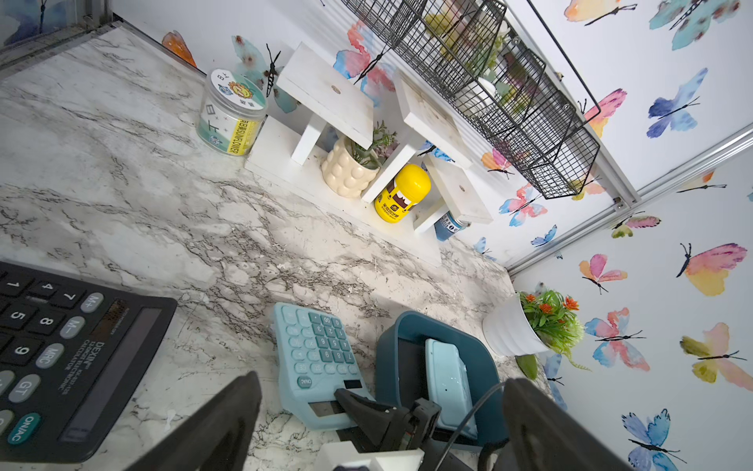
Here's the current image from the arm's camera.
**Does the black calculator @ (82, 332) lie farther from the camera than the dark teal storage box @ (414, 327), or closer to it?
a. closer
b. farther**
a

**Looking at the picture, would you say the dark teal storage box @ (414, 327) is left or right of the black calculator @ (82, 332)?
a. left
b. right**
b

